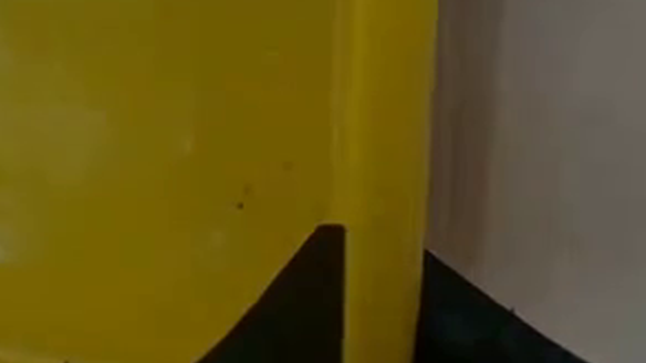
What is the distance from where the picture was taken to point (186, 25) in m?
0.18

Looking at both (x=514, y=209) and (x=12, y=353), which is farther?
(x=12, y=353)

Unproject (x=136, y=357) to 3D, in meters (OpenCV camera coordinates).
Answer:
(-0.052, 0.048, 0.199)

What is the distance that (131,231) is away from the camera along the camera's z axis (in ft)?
0.63

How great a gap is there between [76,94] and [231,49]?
45 millimetres

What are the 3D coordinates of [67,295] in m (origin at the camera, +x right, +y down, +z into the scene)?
(-0.072, 0.032, 0.200)

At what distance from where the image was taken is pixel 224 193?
0.19m

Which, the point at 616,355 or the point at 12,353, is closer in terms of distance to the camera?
the point at 616,355

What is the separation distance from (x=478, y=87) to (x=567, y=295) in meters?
0.06

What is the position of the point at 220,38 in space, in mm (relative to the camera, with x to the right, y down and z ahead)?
(-26, -36, 178)

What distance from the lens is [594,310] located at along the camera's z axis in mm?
180

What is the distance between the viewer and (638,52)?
0.570 ft

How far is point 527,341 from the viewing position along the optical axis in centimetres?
7.2

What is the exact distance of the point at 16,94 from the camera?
19.1 cm

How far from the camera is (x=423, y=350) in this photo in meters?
0.07

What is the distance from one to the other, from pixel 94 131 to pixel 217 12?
0.155ft

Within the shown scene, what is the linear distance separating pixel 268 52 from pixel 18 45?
0.226 ft

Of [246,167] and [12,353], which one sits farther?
[12,353]

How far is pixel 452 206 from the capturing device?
0.18 m

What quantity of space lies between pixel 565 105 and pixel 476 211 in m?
0.03

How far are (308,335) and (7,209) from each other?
0.15 meters
